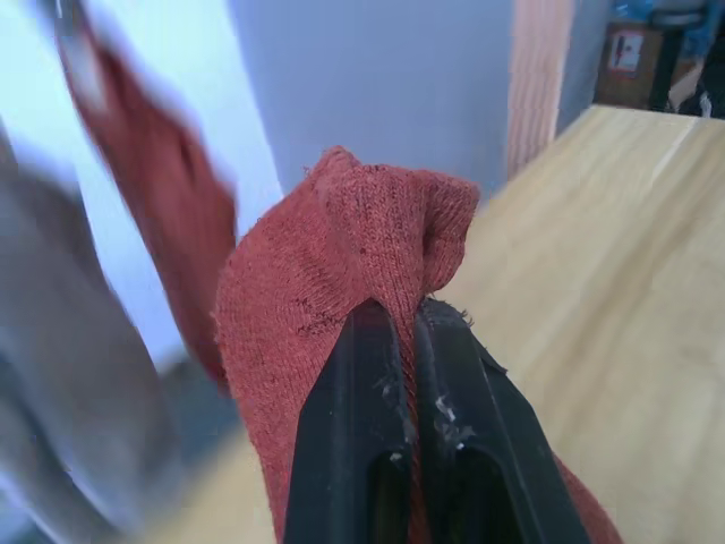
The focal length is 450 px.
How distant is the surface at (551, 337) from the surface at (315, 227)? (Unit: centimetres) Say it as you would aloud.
eighteen centimetres
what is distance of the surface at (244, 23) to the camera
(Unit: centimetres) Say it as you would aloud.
ninety-three centimetres
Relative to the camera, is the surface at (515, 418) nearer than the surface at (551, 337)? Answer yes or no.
yes
